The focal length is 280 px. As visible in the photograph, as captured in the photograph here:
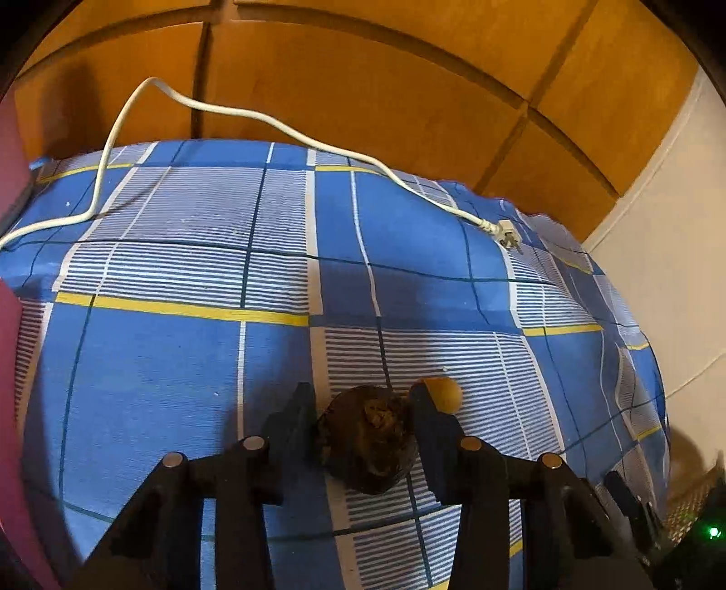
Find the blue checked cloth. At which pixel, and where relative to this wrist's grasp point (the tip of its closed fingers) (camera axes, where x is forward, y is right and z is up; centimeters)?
(182, 363), offset (-1.9, -8.4, 1.2)

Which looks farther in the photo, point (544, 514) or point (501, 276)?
point (501, 276)

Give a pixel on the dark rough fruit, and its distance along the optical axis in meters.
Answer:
[368,438], 0.102 meters

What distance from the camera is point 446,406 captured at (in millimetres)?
132

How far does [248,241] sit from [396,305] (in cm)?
10.5

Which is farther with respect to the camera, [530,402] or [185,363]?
[530,402]

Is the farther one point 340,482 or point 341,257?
point 341,257

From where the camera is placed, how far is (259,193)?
0.644ft

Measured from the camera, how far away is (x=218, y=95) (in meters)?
0.20

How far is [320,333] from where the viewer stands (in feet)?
0.49

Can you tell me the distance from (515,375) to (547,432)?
54mm

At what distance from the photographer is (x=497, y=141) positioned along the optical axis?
0.961 feet

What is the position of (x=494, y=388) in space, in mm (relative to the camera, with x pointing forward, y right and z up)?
(169, 91, -49)

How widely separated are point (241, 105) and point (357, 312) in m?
0.26

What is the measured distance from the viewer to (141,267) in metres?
0.13

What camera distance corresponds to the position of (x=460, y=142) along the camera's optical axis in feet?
0.97

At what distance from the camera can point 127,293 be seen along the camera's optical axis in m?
0.12

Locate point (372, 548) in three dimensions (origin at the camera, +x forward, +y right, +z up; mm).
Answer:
(93, 5, -104)

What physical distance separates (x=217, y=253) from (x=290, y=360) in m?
0.08
